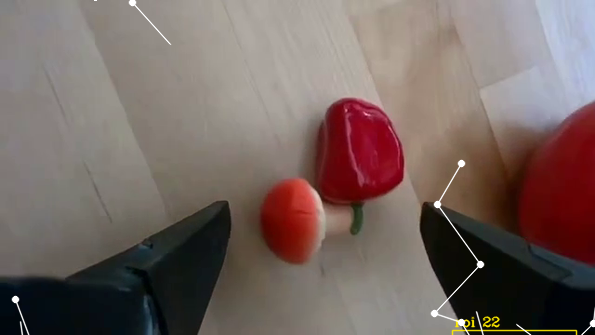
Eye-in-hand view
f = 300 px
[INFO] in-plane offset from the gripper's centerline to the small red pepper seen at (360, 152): 1.1cm to the right, then 2.5cm up.
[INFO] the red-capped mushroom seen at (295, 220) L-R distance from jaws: 1.1cm to the left.
